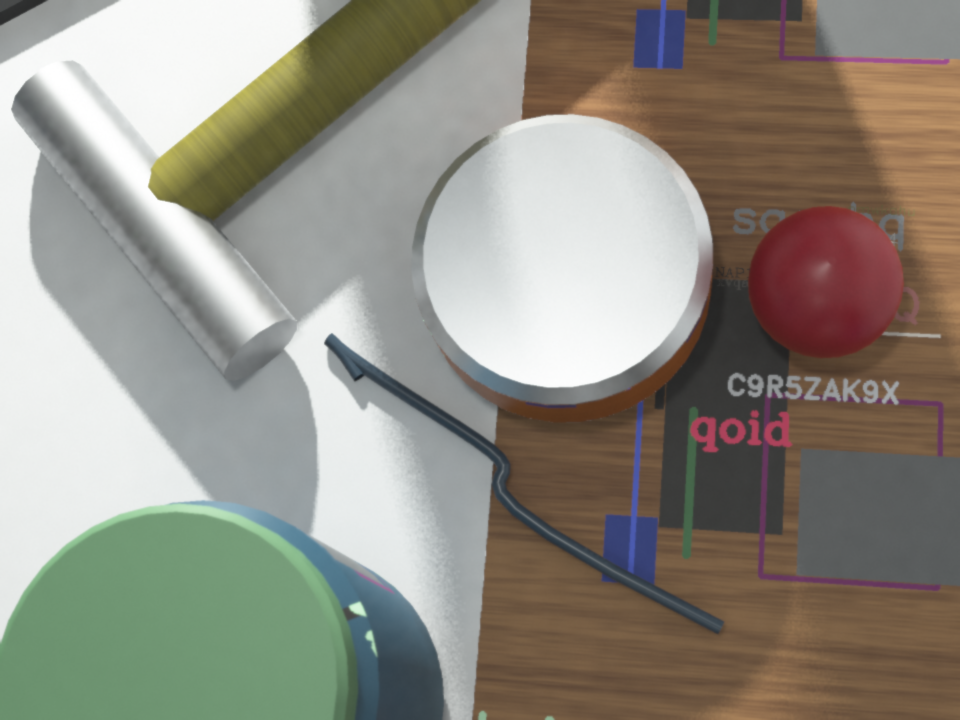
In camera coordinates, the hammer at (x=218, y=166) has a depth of 49 cm.
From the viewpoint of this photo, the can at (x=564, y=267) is 45 cm away.
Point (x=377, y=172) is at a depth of 50 cm.
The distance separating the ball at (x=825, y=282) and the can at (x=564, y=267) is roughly 7 cm.
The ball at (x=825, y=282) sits 44 cm from the camera.
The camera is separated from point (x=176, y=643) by 35 cm.
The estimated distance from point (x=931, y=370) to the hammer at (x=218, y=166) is 22 cm.
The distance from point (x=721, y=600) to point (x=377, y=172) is 17 cm.
